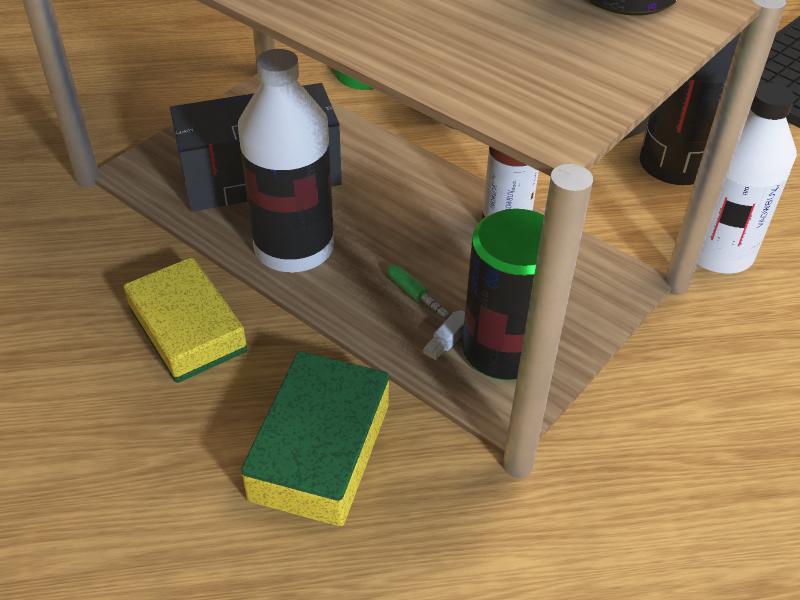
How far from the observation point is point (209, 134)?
81.8 cm

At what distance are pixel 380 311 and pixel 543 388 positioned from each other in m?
0.208

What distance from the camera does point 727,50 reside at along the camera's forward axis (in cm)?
80.2

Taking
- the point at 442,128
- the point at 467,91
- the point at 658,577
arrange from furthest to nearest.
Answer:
the point at 442,128, the point at 658,577, the point at 467,91

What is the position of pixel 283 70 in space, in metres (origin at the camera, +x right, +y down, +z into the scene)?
(-0.084, -0.165, 0.686)

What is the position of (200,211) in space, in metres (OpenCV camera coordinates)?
(-0.179, -0.079, 0.856)

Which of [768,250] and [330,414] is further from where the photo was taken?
[768,250]

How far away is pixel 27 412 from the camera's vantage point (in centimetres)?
71.0

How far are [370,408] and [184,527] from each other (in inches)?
5.87

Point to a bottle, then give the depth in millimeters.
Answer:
[752,183], 749 millimeters

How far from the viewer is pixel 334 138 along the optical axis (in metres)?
0.843

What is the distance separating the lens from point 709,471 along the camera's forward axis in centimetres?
68.3

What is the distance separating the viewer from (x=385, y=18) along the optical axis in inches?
23.42

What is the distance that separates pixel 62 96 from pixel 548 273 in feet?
1.613

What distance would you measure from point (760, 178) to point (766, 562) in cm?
29.3

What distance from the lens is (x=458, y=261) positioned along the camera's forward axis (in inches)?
32.18

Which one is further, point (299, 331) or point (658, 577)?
point (299, 331)

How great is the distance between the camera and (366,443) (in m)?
0.662
